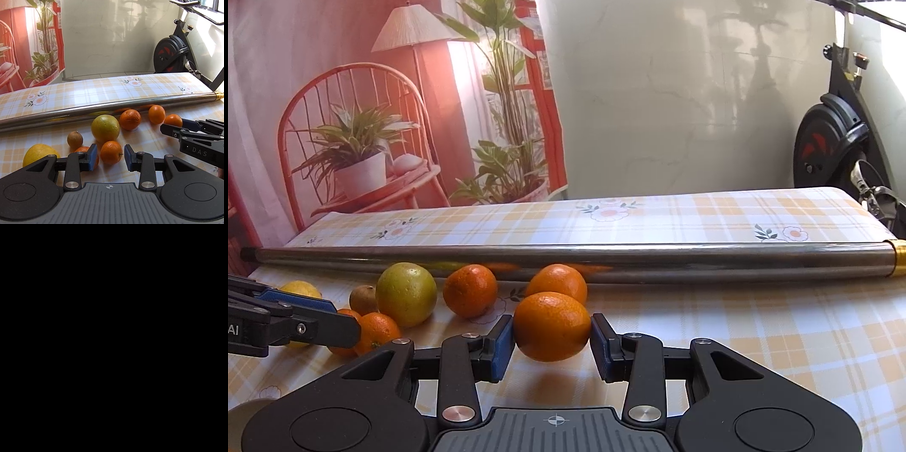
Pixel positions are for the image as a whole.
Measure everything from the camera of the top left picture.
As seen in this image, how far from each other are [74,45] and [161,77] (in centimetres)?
98.3

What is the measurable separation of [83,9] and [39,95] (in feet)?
3.429

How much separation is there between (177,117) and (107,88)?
7.78 inches

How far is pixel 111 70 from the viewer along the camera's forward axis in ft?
4.561

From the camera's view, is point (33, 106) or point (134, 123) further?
point (33, 106)

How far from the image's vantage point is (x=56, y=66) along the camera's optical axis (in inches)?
36.27

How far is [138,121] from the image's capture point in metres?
0.225

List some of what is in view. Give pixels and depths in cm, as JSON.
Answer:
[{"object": "small mandarin", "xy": [111, 152], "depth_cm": 17.3}]

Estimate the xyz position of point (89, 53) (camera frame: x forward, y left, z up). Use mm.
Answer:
(1183, 225, 588)

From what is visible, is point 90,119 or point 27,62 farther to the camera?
point 27,62

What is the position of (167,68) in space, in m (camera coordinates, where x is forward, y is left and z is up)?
(1.101, -0.529, 0.421)

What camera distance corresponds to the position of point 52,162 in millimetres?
80

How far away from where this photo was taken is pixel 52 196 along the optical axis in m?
0.047

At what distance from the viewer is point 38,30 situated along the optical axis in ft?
1.973

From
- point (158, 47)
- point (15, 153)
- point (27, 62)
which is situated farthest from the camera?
point (158, 47)

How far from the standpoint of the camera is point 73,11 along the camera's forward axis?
854 millimetres

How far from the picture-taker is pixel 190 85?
1.314 ft

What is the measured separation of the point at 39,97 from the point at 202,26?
1415mm
